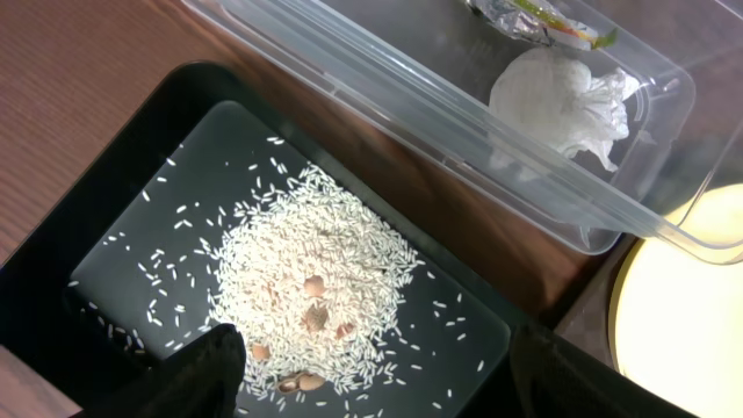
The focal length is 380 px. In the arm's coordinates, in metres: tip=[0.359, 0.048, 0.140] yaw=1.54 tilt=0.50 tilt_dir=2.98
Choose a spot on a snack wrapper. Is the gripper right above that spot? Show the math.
Snack wrapper: pixel (543, 17)
Spot straight below the gripper: (356, 272)
Error right in the image ≈ 0.105 m
Error up in the image ≈ 0.151 m
Image right, in the arm's axes = (cos(yaw), sin(yaw)) = (cos(1.54), sin(1.54)) = (0.031, 1.000)
Image up, in the arm's axes = (-sin(yaw), cos(yaw)) = (-1.000, 0.031)
Move = error right × image right + error up × image up = 0.105 × (0.031, 1.000) + 0.151 × (-1.000, 0.031) = (-0.148, 0.110) m
Goal = tip + move = (0.359, 0.048) + (-0.148, 0.110) = (0.211, 0.158) m
Length of the move = √((-0.148)² + 0.110²) = 0.184 m
Lined up (within 0.02 m)? 0.184 ≥ 0.02, so no
